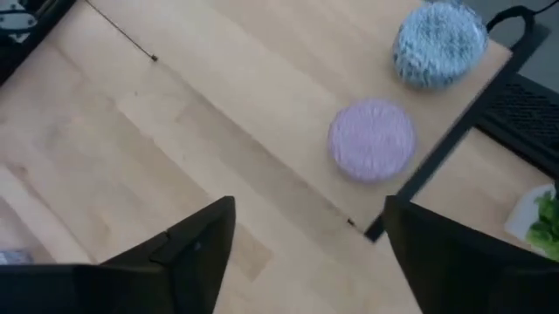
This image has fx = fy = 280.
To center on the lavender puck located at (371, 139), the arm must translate right.
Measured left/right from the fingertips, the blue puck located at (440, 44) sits 0.109 metres to the right.
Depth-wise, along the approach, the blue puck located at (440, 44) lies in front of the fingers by 0.132 metres.
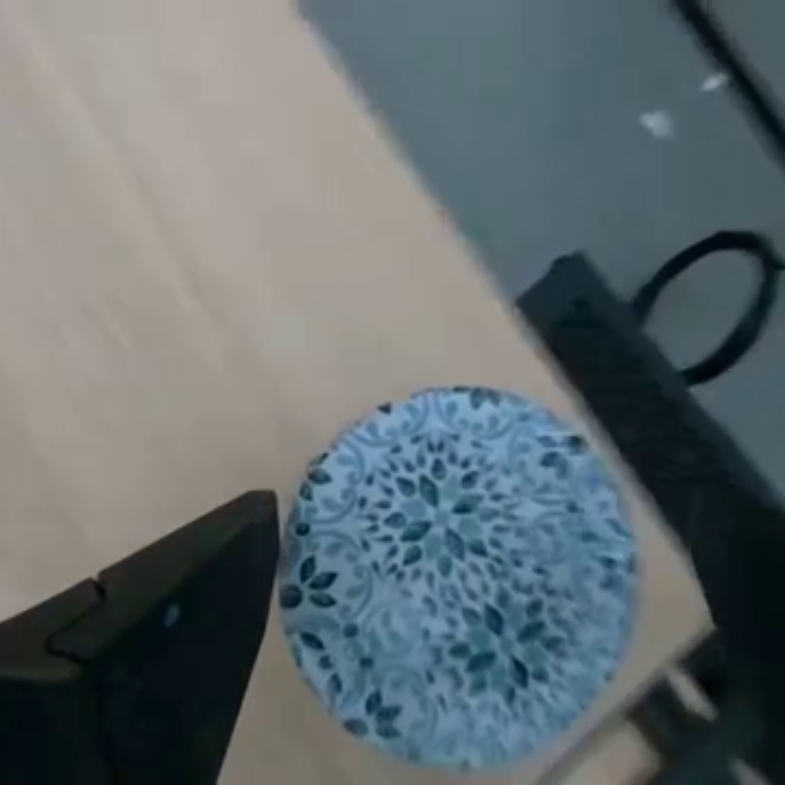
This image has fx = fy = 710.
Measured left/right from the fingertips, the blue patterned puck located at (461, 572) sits 0.004 metres to the left.
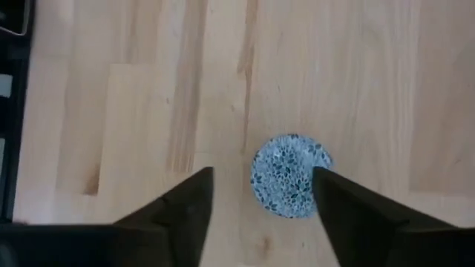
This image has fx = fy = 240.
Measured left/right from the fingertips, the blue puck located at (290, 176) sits 0.026 metres to the right.
